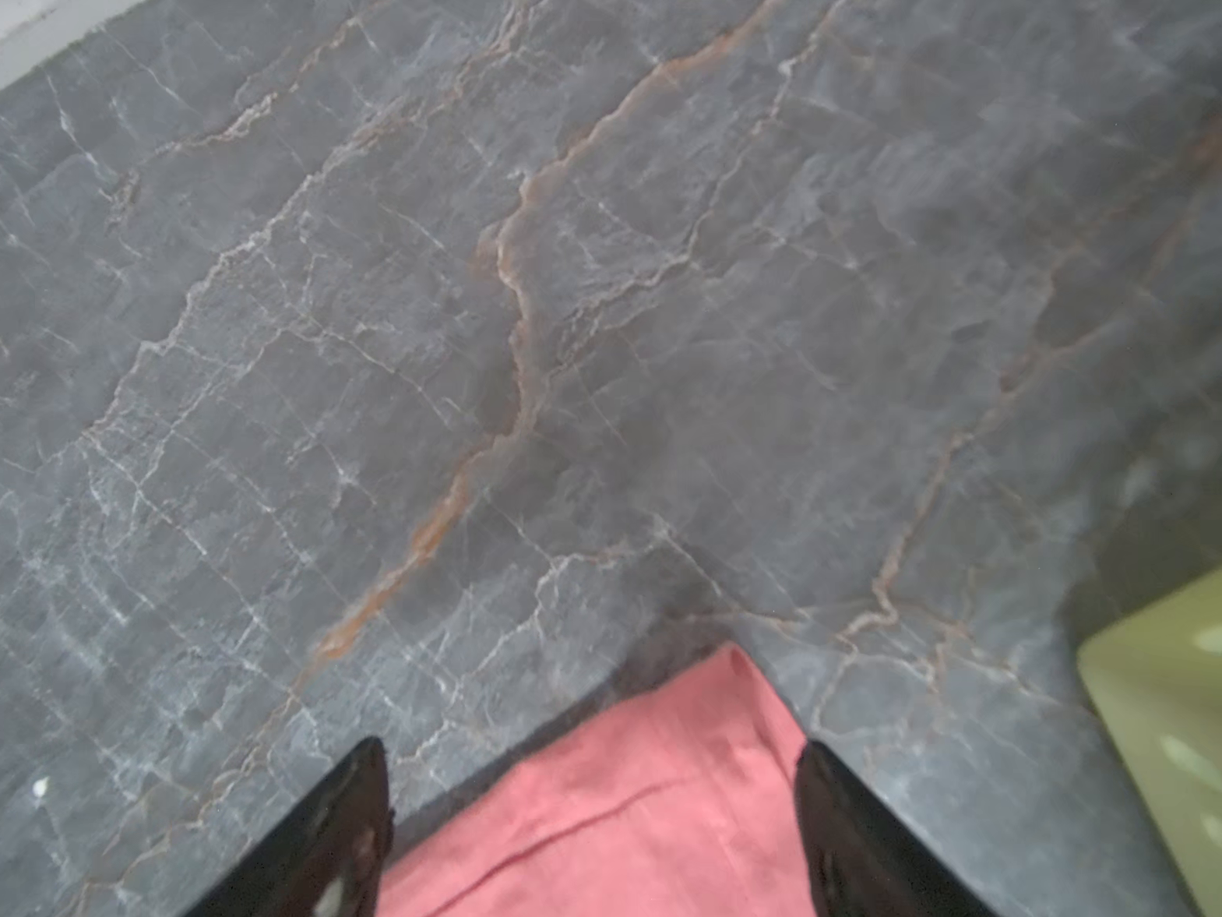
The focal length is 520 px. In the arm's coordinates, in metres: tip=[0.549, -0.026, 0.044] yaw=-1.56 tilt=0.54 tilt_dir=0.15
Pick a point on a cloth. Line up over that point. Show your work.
Cloth: pixel (635, 828)
Spot straight below the gripper: (599, 700)
Error right in the picture ~ 0.009 m
Error up in the picture ~ -0.027 m
Picture right, in the arm's axes = (cos(yaw), sin(yaw)) = (cos(-1.56), sin(-1.56)) = (0.011, -1.000)
Picture up, in the arm's axes = (-sin(yaw), cos(yaw)) = (1.000, 0.011)
Move = error right * picture right + error up * picture up = 0.009 * (0.011, -1.000) + (-0.027) * (1.000, 0.011) = (-0.027, -0.009) m
Goal = tip + move = (0.549, -0.026) + (-0.027, -0.009) = (0.522, -0.035) m
Length of the move = sqrt((-0.027)**2 + (-0.009)**2) = 0.028 m
Lined up to begin with (within 0.02 m)? 0.028 >= 0.02, so no
